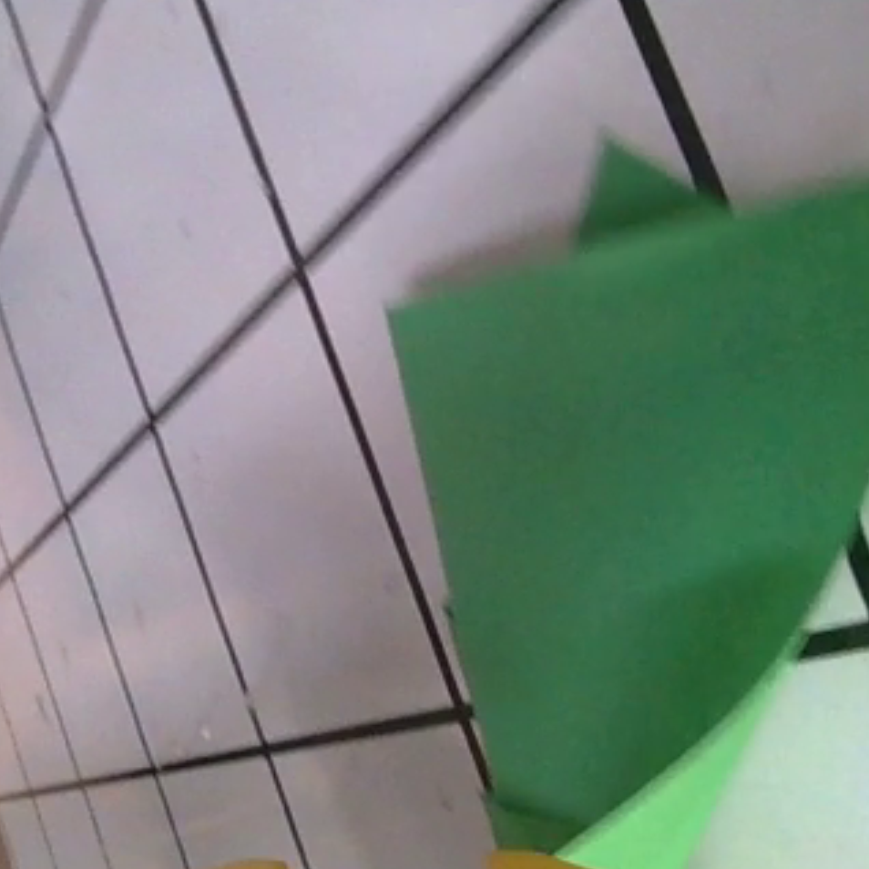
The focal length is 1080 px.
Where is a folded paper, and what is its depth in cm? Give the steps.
Position in the image: (665, 479)
Edges: (623, 149), (737, 709)
Size in pixels = √((737 − 623)² + (709 − 149)²) = 571 px
Physical size ≈ 8.4 cm
Depth = focal length × physical size ÷ size in pixels = 1080 × 8.4 ÷ 571 = 15.9 cm
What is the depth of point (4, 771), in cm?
60.4
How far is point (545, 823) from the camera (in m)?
0.21
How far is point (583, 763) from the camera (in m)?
0.20
